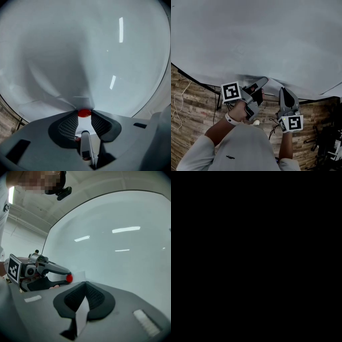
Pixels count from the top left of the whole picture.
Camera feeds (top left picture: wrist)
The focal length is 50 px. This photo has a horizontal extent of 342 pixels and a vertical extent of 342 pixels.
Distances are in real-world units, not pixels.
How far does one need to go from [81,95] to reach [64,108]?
0.159 ft

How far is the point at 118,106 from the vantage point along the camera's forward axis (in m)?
0.118

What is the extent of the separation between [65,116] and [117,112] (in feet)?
0.505

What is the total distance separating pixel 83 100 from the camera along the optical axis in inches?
3.44

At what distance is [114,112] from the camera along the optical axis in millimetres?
133

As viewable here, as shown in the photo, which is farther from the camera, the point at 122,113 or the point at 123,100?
the point at 122,113

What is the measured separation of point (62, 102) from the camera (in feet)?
0.270

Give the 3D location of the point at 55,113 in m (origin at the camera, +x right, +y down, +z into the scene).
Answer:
(-0.070, 0.064, 0.097)

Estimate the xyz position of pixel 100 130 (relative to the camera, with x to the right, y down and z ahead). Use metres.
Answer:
(0.025, 0.077, 0.065)

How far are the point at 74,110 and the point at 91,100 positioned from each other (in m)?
0.048

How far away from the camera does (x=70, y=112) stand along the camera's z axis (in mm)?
96

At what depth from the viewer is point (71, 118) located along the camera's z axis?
0.267 feet

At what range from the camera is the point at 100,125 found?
0.070 metres

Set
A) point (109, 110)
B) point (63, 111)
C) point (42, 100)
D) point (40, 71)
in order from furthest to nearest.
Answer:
point (109, 110) → point (63, 111) → point (42, 100) → point (40, 71)

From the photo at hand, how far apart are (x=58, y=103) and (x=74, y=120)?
0.047 m

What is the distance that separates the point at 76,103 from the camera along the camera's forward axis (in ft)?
0.286

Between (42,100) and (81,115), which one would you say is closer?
(42,100)

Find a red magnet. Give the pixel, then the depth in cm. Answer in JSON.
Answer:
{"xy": [84, 113], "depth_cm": 10.6}
